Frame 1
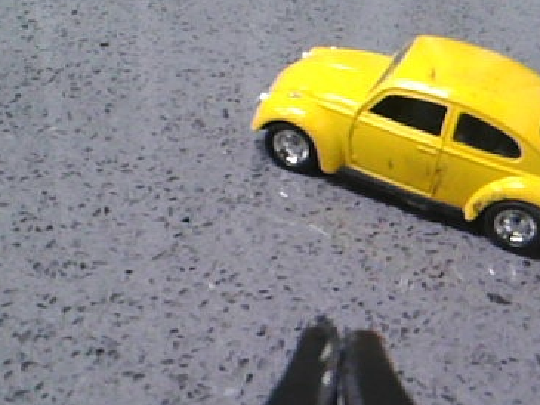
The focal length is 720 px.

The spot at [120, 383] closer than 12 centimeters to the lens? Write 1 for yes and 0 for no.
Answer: 0
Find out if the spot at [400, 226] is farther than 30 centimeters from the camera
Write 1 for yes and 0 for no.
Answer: 0
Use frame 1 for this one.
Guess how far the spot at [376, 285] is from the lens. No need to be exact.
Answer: 19 centimeters
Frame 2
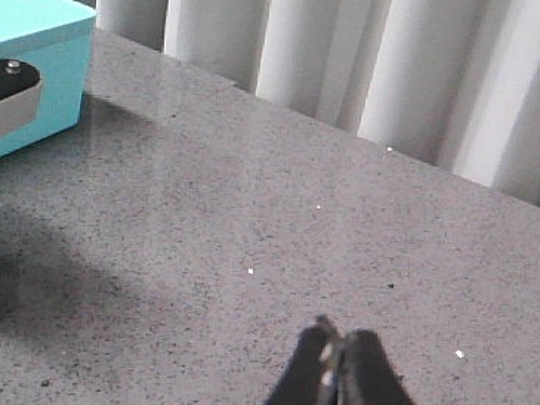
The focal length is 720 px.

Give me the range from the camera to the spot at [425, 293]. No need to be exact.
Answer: 53 centimeters
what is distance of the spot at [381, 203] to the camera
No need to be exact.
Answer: 62 centimeters
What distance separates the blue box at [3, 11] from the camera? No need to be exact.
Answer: 63 centimeters
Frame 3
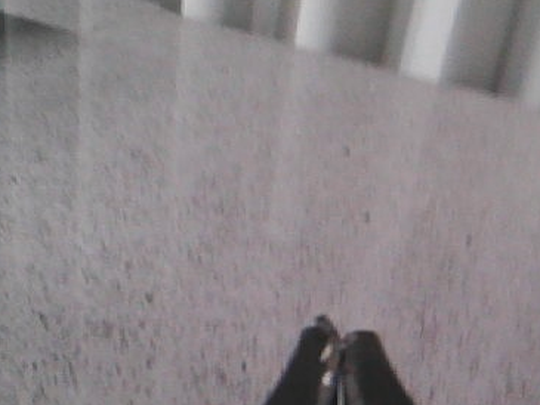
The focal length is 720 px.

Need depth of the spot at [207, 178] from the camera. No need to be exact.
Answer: 43 centimeters
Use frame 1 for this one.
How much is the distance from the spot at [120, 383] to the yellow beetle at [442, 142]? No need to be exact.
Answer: 10 centimeters
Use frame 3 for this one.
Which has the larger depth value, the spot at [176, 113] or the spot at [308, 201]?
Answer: the spot at [176, 113]
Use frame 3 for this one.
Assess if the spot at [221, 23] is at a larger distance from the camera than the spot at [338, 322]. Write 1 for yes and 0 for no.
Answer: 1
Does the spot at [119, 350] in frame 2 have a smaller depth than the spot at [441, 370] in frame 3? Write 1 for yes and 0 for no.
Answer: 0
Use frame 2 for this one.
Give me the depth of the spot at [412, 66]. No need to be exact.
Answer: 66 centimeters
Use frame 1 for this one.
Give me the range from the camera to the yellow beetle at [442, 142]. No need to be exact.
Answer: 19 centimeters
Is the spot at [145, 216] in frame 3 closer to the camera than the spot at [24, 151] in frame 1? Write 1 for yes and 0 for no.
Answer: 0
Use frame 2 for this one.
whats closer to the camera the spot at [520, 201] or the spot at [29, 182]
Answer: the spot at [29, 182]
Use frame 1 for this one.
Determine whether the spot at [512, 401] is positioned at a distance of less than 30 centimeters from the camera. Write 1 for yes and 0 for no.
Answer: 1
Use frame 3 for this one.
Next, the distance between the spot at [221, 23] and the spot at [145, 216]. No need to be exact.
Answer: 38 centimeters
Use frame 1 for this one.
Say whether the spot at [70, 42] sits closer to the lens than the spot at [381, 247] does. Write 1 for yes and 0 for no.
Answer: 0
